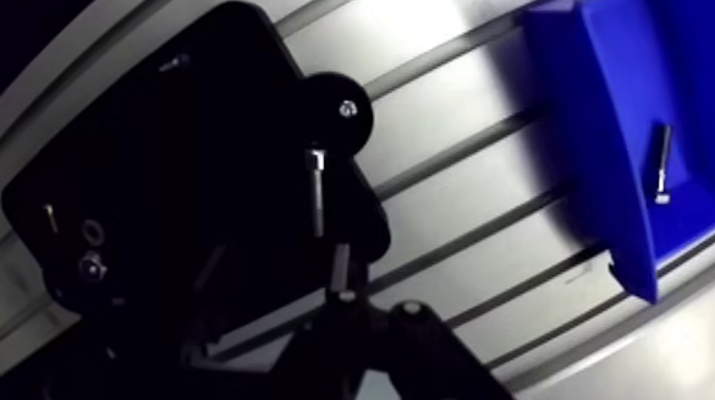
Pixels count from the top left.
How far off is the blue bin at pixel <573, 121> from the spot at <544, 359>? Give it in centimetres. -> Looks like 18.0 cm.
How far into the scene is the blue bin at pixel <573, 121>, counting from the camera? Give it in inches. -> The blue bin at pixel <573, 121> sits about 8.2 in away.
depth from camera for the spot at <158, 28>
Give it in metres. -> Roughly 0.213 m.
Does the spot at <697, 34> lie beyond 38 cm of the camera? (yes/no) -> no
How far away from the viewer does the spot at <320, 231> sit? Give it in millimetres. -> I'd estimate 245 mm.
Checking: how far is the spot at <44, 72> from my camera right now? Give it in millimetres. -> Close to 218 mm.
